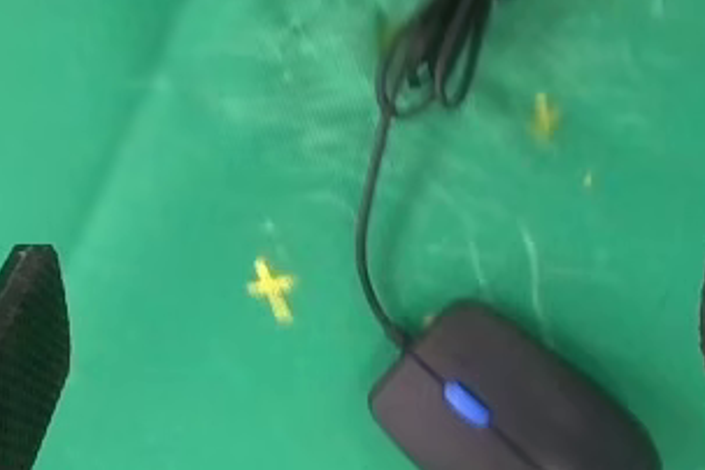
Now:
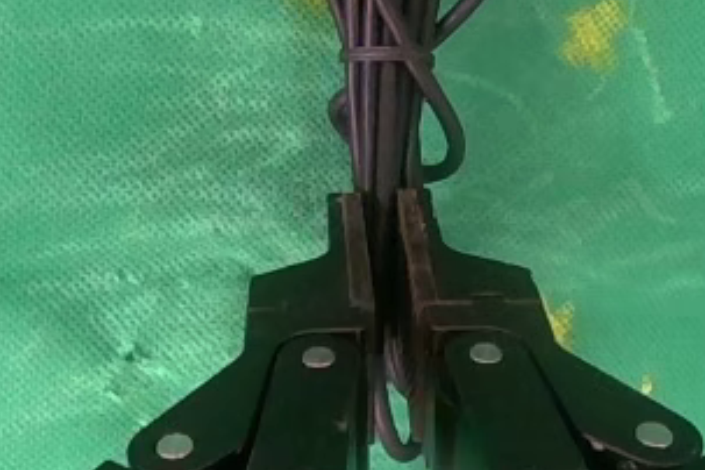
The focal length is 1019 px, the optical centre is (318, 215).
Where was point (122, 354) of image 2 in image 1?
[292, 27]
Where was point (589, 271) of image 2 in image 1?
[579, 87]
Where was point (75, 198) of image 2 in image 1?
out of view
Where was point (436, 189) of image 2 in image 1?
[497, 4]
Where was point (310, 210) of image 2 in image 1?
out of view
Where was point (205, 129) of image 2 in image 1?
out of view
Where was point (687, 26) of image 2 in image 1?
out of view
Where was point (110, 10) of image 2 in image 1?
out of view
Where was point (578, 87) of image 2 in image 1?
out of view
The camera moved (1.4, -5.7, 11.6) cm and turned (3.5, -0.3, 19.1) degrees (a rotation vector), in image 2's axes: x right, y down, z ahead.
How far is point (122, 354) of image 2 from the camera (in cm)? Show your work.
Same point in image 1: (292, 27)
Lens distortion: small
With the camera's turn undone = (292, 27) rotated by (-3.5, 0.3, -19.1) degrees = (248, 107)
Parallax in y = 107 - 354 = -247 px
Pixels from centre = 107 - 215 = -108 px
Depth = (focal length · move down - pixels from centre · move ahead) / parallax = (1019 · (-5.7) - (-108) · 11.6) / (-247) = (-5808.3 - (-1252.8)) / (-247) = -4555.5 / (-247) = 18.4 cm
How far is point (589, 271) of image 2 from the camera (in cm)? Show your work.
Same point in image 1: (579, 87)
Lens distortion: small
With the camera's turn undone = (579, 87) rotated by (-3.5, 0.3, -19.1) degrees = (537, 70)
Parallax in y = 70 - 271 = -201 px
Pixels from centre = 70 - 215 = -145 px
Depth = (focal length · move down - pixels from centre · move ahead) / parallax = (1019 · (-5.7) - (-145) · 11.6) / (-201) = (-5808.3 - (-1682)) / (-201) = -4126.3 / (-201) = 20.5 cm
